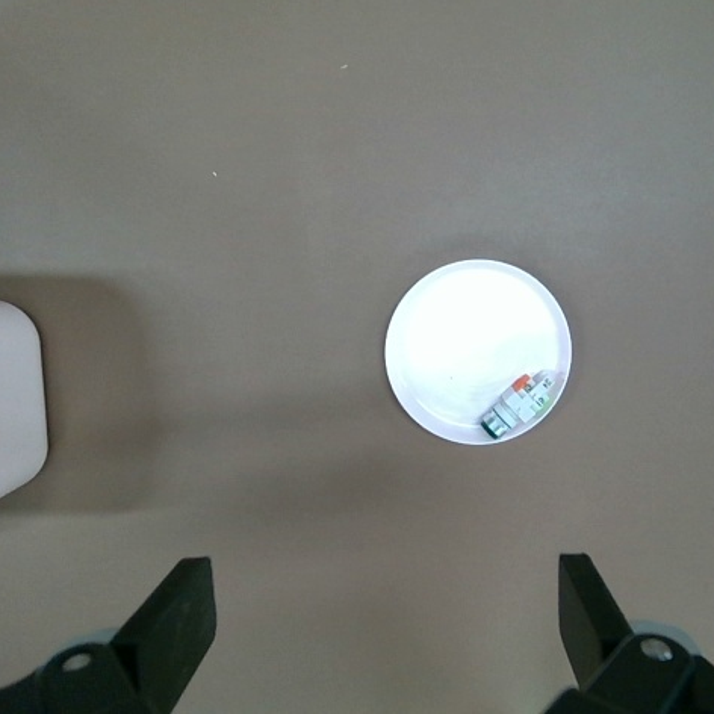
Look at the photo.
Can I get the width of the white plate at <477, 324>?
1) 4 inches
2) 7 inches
2
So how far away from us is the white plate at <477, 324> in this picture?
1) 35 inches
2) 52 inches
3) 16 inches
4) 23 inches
4
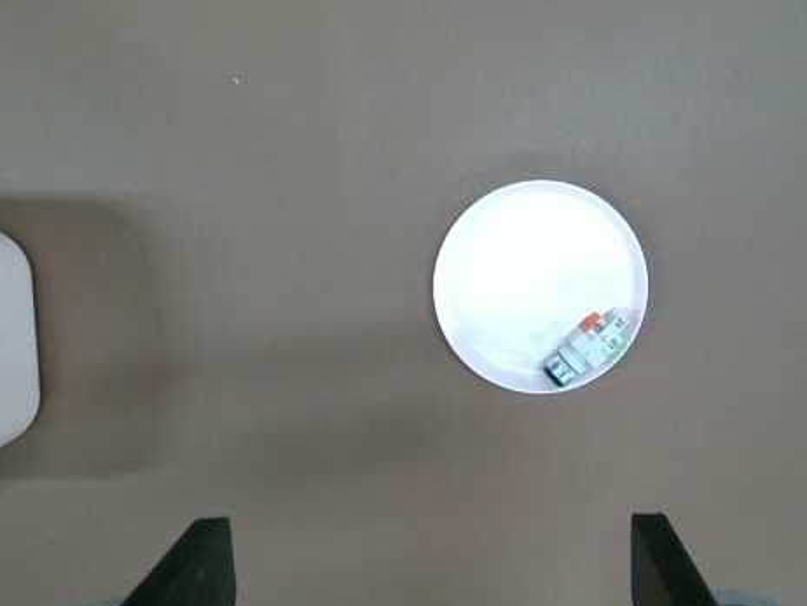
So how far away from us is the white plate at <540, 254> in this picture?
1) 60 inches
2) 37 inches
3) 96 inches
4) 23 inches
4
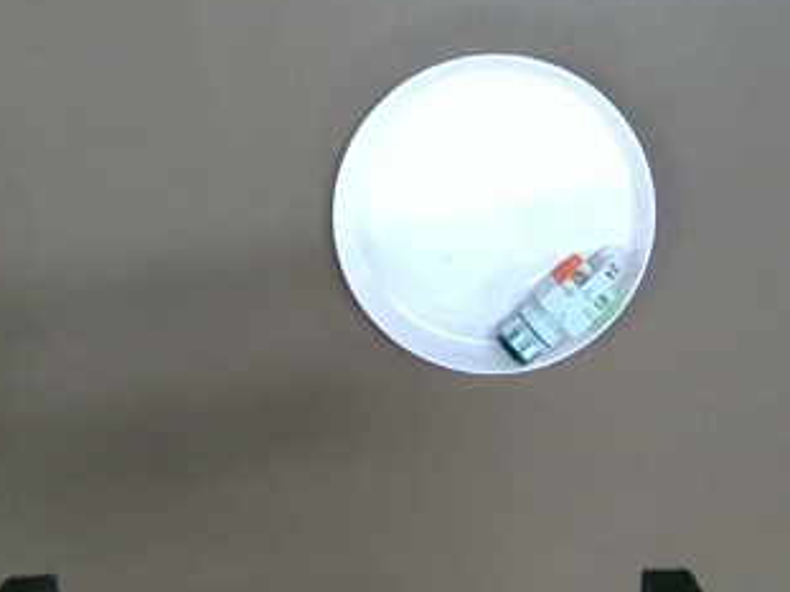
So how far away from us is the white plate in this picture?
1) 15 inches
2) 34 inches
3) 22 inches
3
